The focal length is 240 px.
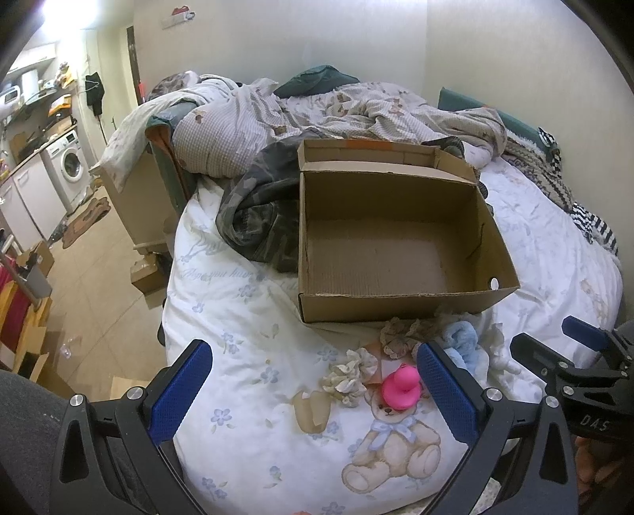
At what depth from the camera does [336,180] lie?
12.79 inches

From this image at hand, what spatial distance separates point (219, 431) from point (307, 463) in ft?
0.327

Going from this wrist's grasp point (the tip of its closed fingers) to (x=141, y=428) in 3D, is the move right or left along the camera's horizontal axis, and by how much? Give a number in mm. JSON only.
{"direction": "left", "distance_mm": 50}

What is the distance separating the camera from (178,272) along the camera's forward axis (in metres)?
0.367

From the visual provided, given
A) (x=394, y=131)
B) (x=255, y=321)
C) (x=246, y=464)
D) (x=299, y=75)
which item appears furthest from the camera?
(x=299, y=75)

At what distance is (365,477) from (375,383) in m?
0.110

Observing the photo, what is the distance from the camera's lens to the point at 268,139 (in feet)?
1.779

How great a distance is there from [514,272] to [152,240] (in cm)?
115.7

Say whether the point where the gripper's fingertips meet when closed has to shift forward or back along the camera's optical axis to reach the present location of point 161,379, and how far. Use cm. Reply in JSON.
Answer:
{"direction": "back", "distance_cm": 6.0}

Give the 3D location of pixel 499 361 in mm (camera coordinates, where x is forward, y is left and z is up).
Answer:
(225, -232, -115)

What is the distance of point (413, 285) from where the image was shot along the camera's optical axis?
0.339 meters

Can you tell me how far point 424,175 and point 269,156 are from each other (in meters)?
0.304

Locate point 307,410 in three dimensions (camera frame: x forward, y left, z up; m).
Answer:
(0.231, 0.007, -0.150)

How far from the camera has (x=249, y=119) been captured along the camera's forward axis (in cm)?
55.8

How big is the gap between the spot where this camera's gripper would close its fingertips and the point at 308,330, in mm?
173

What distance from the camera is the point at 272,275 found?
35.9cm

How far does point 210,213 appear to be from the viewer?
472mm

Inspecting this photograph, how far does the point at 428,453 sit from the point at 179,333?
0.342 m

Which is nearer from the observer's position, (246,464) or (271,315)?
(246,464)

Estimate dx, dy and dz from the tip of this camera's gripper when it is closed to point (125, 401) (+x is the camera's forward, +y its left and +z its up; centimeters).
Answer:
(-7.6, 6.4, -1.0)

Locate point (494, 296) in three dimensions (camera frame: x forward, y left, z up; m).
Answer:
(0.246, -0.228, -0.034)

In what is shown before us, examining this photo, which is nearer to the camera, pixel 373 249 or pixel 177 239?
pixel 373 249

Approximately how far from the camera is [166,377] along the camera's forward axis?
0.072 meters

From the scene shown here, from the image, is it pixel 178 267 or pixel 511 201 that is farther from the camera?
pixel 511 201

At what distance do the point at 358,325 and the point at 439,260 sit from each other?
18.4 centimetres

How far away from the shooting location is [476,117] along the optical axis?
0.692 metres

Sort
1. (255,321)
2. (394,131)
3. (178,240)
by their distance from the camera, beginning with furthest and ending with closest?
(394,131)
(178,240)
(255,321)
